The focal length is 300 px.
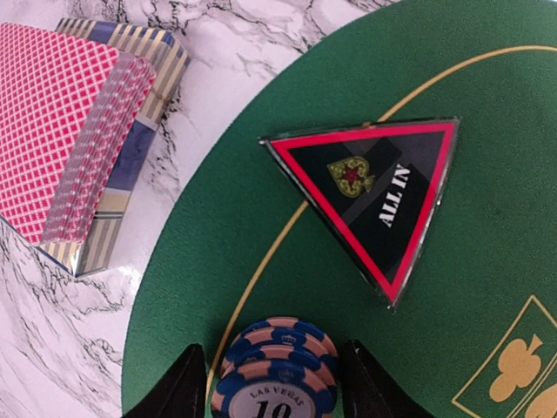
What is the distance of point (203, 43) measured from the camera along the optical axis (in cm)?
10.4

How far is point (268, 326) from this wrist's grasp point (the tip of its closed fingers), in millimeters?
13

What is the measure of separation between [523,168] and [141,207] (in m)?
0.150

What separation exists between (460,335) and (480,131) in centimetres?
7.8

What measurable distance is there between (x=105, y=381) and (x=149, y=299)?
0.053 metres

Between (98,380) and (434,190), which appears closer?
(434,190)

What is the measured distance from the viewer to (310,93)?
3.88 inches

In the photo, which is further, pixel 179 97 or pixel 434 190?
pixel 179 97

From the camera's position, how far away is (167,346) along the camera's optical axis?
0.101 metres

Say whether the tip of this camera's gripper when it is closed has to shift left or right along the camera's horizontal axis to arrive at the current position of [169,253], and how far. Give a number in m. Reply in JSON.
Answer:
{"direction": "left", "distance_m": 0.037}

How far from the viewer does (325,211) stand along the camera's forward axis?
0.283ft

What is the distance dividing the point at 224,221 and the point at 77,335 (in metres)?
0.088

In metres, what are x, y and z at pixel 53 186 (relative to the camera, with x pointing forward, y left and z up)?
(0.069, 0.062, 0.006)

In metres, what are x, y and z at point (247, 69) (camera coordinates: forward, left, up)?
(0.102, 0.009, 0.050)

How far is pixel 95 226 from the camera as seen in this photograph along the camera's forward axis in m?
0.088

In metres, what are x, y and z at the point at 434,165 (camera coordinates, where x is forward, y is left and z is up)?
(0.084, -0.051, 0.013)

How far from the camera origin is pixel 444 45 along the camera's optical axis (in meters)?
0.094

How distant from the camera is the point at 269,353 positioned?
0.083 metres

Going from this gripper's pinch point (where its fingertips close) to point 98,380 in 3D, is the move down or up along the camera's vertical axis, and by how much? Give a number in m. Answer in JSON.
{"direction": "down", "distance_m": 0.027}

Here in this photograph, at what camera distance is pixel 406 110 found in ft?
0.312

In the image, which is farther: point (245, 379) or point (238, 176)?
point (238, 176)

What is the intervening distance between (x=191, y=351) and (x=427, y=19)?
152mm

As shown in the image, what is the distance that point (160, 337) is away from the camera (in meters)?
0.101

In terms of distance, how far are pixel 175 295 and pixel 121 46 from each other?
9.1 centimetres

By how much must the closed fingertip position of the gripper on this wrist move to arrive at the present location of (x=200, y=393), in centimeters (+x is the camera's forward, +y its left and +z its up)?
(-1.0, 2.4, -0.9)
